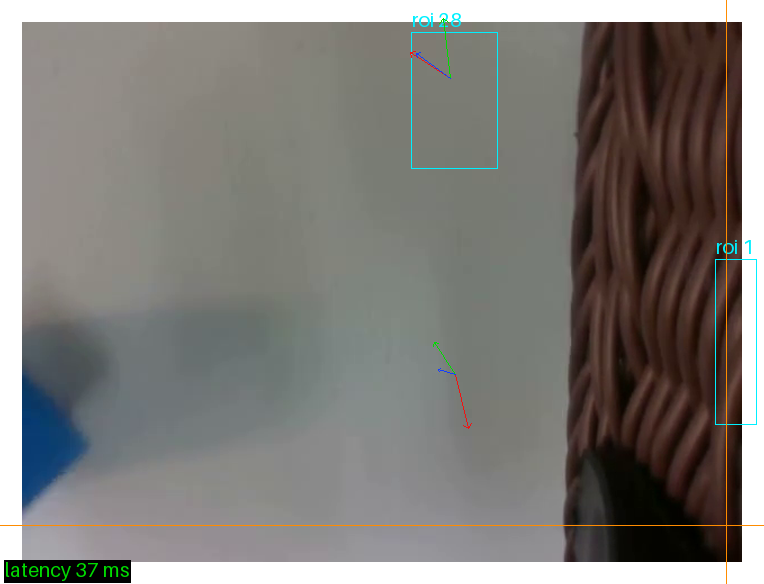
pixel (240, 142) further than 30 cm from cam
No
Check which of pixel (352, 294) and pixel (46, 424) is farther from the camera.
Pixel (352, 294)
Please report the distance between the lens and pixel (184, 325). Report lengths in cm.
19.3 cm
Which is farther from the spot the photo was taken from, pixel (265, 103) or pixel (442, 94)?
Pixel (442, 94)
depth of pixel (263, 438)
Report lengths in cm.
20.9 cm
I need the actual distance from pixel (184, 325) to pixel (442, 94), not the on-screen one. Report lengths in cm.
11.3 cm
